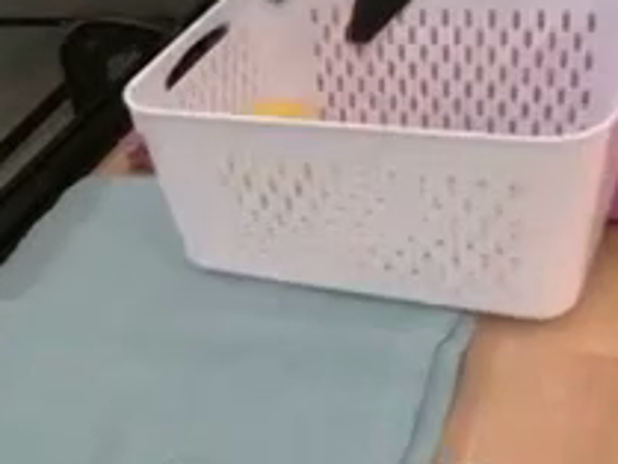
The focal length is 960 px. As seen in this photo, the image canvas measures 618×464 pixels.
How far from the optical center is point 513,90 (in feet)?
1.541

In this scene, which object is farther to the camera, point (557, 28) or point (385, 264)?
point (557, 28)

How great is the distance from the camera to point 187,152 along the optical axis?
38.2cm

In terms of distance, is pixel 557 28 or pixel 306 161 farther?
pixel 557 28

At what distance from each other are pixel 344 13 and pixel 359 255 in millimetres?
157

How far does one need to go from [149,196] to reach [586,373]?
23.6 cm

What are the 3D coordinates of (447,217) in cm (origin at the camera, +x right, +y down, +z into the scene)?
(4.9, -0.5, 35.5)

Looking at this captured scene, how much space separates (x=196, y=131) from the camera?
37.5 centimetres

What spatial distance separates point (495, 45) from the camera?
46.4 cm

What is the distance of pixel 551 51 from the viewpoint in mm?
452

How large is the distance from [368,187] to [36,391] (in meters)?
0.151

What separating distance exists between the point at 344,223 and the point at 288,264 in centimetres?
3.7

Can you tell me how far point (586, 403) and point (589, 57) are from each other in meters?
0.176

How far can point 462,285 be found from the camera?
37.1 centimetres

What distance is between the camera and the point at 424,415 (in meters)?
0.335

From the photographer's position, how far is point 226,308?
15.71 inches

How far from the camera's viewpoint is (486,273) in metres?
0.363

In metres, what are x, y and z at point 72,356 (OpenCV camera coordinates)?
(-0.098, 0.051, 0.386)

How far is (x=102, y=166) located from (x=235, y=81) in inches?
3.92

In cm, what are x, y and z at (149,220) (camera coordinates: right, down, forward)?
(-7.8, -0.5, 46.5)
